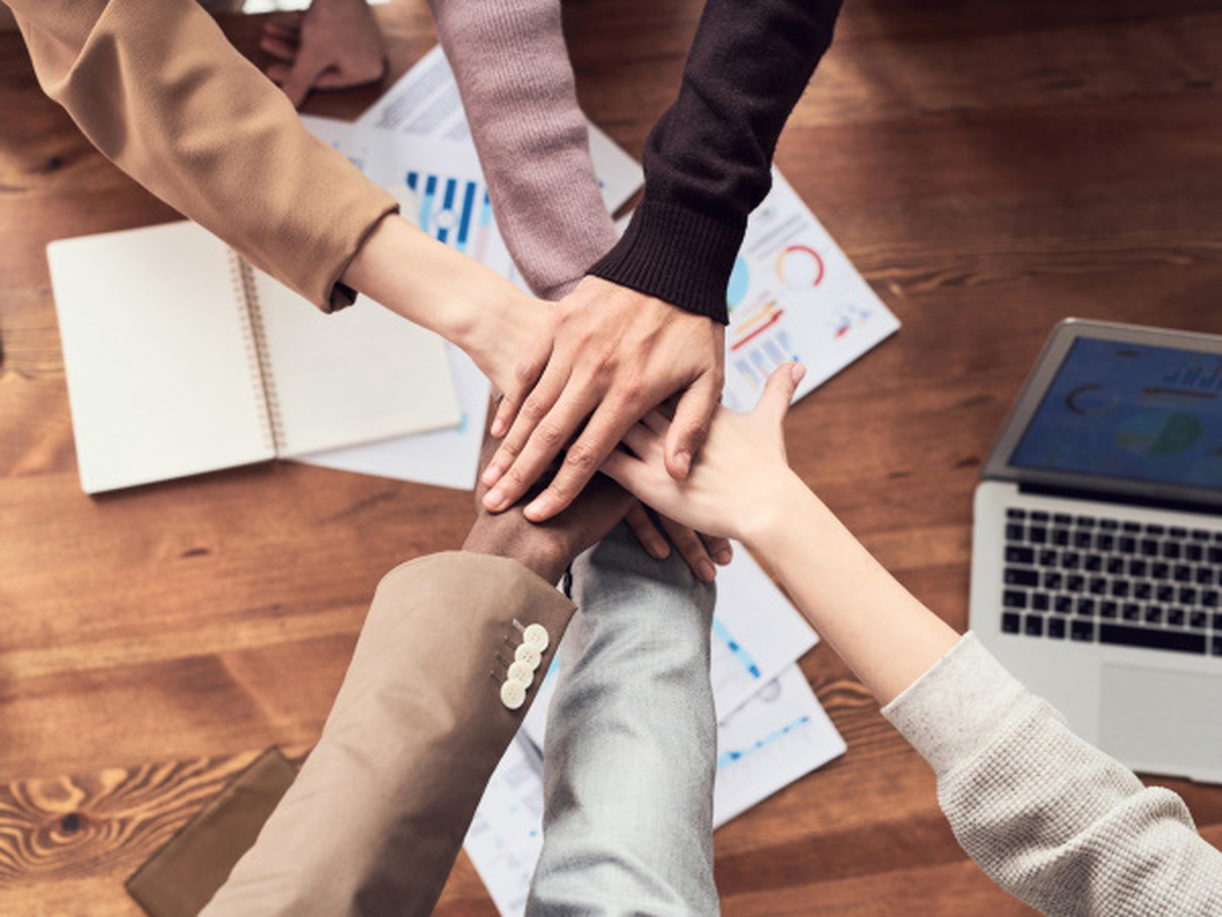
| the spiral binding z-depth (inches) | 46.4 |
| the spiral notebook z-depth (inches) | 46.3 |
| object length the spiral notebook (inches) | 11.2 |
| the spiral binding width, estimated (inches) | 0.6 |
